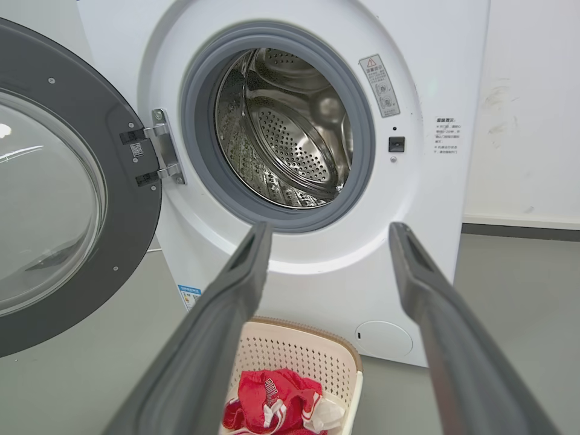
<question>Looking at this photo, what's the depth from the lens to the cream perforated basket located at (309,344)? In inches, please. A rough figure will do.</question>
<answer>roughly 23 in</answer>
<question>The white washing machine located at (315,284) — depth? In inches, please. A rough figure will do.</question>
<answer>roughly 23 in</answer>
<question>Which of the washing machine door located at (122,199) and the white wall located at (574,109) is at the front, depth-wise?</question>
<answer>the washing machine door</answer>
